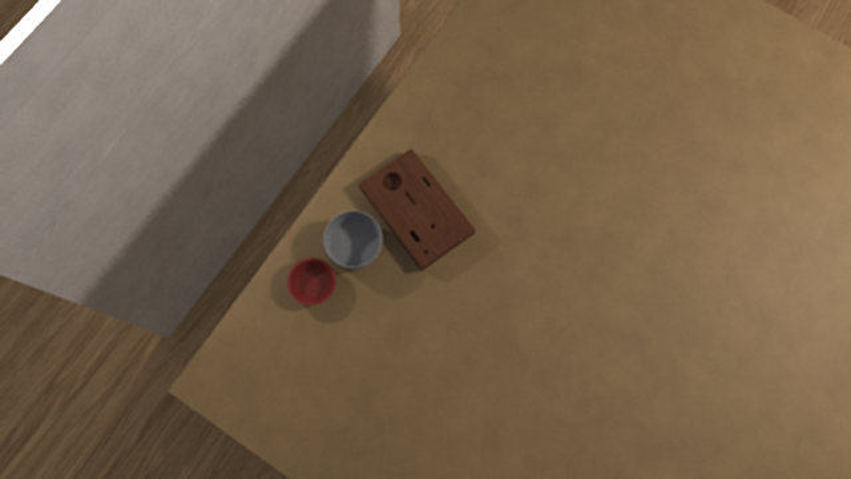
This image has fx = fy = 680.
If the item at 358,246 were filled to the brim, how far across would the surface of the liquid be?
around 8.7 centimeters

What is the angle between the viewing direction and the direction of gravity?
around 15 degrees

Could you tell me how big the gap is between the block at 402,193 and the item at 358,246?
around 1.7 centimeters

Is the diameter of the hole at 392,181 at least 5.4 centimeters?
nope

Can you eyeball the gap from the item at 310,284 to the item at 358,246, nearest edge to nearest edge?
around 0.8 centimeters

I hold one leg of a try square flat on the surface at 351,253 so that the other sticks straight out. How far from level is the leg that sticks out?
around 90 degrees

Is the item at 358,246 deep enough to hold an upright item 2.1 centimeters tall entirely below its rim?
yep

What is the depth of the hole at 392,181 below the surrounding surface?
around 1.2 centimeters

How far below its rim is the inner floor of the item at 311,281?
around 1.7 centimeters

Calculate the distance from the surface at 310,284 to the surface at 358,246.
around 9.5 centimeters

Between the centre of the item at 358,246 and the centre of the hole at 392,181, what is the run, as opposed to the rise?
around 11.6 centimeters

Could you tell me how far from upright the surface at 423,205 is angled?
around 90 degrees

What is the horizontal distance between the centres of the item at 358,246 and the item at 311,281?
around 8.9 centimeters

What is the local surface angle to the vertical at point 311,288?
around 90 degrees

